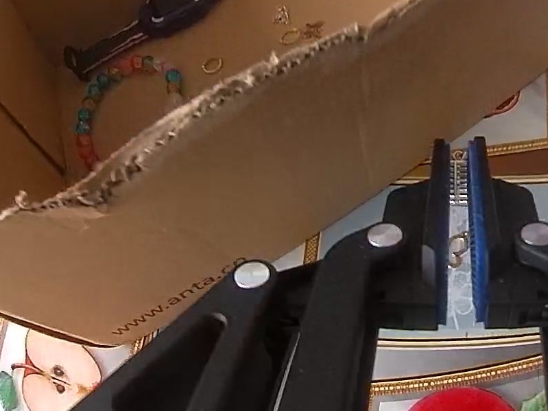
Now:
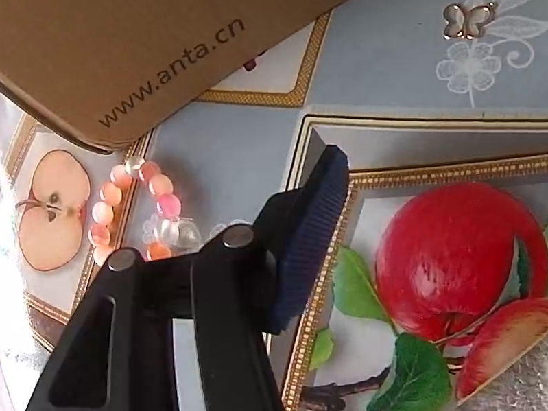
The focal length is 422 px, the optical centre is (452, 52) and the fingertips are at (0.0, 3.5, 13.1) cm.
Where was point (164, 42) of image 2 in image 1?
[174, 282]
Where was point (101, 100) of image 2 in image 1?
[113, 321]
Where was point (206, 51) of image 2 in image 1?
[213, 280]
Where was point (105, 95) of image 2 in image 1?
[116, 318]
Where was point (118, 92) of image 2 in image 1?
[130, 315]
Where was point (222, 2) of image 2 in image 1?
[227, 249]
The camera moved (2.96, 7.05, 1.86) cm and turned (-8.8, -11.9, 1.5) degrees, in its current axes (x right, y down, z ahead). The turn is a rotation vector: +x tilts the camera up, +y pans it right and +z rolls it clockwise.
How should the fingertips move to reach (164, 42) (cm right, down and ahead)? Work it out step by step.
In image 1: (174, 282)
Lens distortion: too large to triangulate
Depth by eye ≈ 12.4 cm
Right of the camera ≈ -10.1 cm
Down from the camera ≈ -0.4 cm
Offset = (right, down, depth) - fingertips = (-10.1, -0.4, 12.4) - (0.0, 3.5, 13.1) = (-10.1, -3.9, -0.7) cm
Between the fingers? no
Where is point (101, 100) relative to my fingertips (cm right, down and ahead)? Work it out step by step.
In image 1: (113, 321)
Lens distortion: too large to triangulate
Depth by eye ≈ 11.7 cm
Right of the camera ≈ -13.2 cm
Down from the camera ≈ 1.8 cm
Offset = (right, down, depth) - fingertips = (-13.2, 1.8, 11.7) - (0.0, 3.5, 13.1) = (-13.2, -1.7, -1.4) cm
Between the fingers? no
